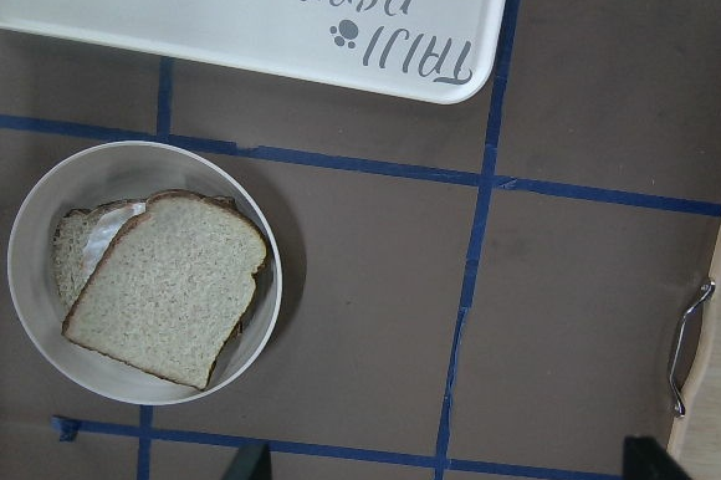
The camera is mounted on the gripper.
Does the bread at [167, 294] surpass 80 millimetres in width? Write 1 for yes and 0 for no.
1

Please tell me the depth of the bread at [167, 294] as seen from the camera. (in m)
roughly 0.413 metres

